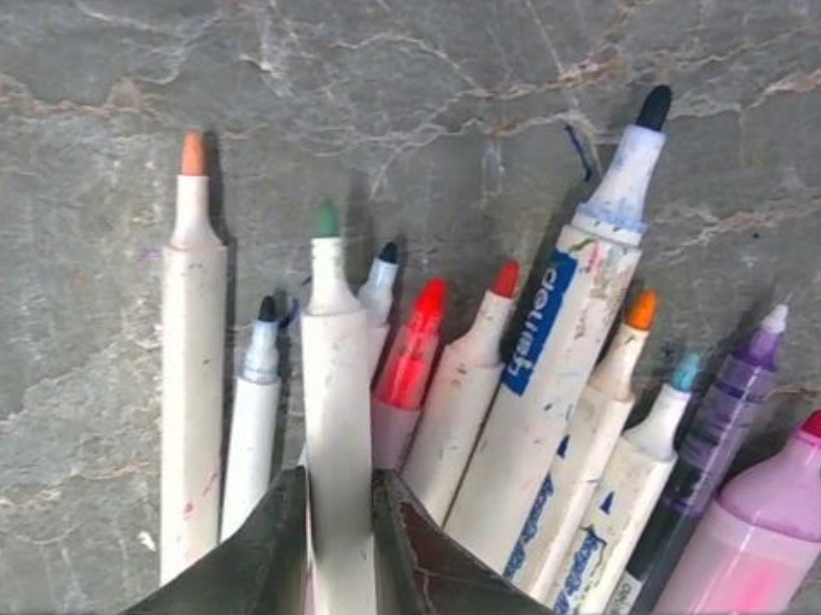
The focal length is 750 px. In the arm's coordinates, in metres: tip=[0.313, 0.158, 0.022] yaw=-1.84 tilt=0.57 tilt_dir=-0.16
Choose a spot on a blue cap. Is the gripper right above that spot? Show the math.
Blue cap: at (685, 372)
Where the gripper would land: (340, 483)
Offset right in the picture: about 0.067 m
Offset up in the picture: about 0.023 m
Picture right, in the arm's axes = (cos(yaw), sin(yaw)) = (cos(-1.84), sin(-1.84)) = (-0.266, -0.964)
Picture up, in the arm's axes = (-sin(yaw), cos(yaw)) = (0.964, -0.266)
Move = offset right * picture right + offset up * picture up = 0.067 * (-0.266, -0.964) + 0.023 * (0.964, -0.266) = (0.004, -0.071) m
Goal = tip + move = (0.313, 0.158) + (0.004, -0.071) = (0.317, 0.087) m
Length of the move = sqrt(0.004^2 + (-0.071)^2) = 0.071 m
Lined up (within 0.02 m)? 0.071 >= 0.02, so no
